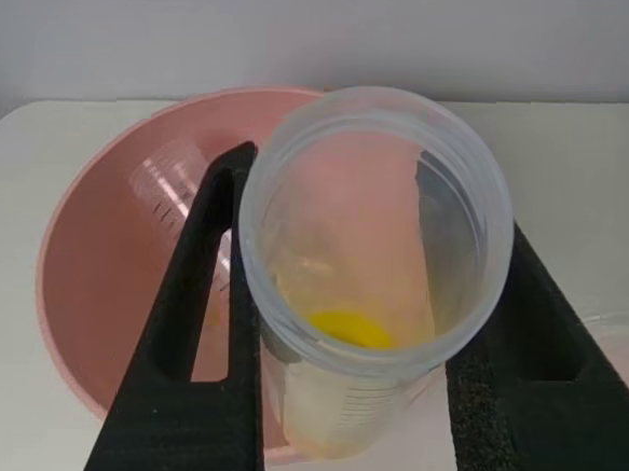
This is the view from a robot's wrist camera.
**Question:** Distance of pixel (258,134) from the lens?
**Answer:** 295mm.

**Question:** Distance of pixel (164,14) from the lens?
**Answer:** 330mm.

**Question:** Distance of pixel (584,67) from the lens?
**Answer:** 348mm.

**Question:** Distance of pixel (580,284) from the lens?
**Answer:** 312mm.

**Question:** Distance of pixel (39,163) from the lens?
**Answer:** 367mm.

